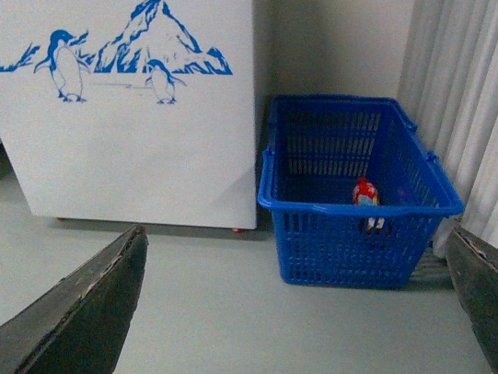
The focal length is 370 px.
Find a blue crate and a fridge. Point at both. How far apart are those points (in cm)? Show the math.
Blue crate: at (356, 239), depth ≈ 67.7 cm
Fridge: at (116, 71), depth ≈ 64.1 cm
Offset across the image ≈ 52.7 cm
Depth offset = 67.7 − 64.1 = 3.6 cm
Straight-line distance = √(offset across the image² + depth offset²) = √(52.7² + 3.6²) = 52.8 cm
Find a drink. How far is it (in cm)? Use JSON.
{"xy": [365, 192], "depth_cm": 88.5}
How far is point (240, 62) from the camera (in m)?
0.624
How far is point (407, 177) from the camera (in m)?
0.778
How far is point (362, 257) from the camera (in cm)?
70.3
